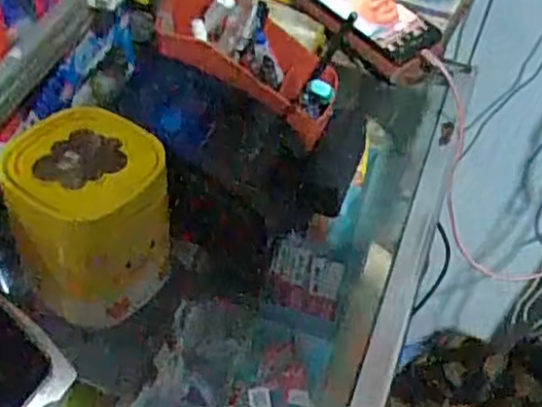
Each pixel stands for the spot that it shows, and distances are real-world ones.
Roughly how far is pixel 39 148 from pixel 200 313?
0.788 ft

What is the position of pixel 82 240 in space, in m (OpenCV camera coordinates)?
(-0.135, 0.026, 0.516)

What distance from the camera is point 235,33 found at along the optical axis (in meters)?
0.661

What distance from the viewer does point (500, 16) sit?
34.04 inches

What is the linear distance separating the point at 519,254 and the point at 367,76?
1.634 feet

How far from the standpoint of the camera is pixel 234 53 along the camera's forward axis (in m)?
0.663

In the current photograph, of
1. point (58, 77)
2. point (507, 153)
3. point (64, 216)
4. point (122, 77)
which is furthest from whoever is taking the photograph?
point (507, 153)

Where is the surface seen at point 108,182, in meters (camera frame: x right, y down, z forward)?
(-0.117, -0.015, 0.522)

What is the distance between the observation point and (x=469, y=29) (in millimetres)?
853

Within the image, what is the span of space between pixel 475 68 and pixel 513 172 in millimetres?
224

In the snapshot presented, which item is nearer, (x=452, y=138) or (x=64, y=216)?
(x=64, y=216)

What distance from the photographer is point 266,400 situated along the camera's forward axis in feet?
2.132

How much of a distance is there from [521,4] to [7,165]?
0.624 meters

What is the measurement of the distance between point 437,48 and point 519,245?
0.456 m

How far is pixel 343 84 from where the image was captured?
2.669 feet

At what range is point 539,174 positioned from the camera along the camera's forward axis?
1049 millimetres

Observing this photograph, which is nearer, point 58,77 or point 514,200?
point 58,77

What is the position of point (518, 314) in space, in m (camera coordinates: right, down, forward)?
(0.342, 0.154, 1.003)

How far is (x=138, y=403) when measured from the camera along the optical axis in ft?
2.187

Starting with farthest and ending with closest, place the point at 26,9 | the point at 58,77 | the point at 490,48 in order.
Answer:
the point at 490,48 → the point at 58,77 → the point at 26,9

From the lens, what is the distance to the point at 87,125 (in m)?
0.553

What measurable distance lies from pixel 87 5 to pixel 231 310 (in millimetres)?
310

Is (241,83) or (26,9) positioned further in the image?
(241,83)
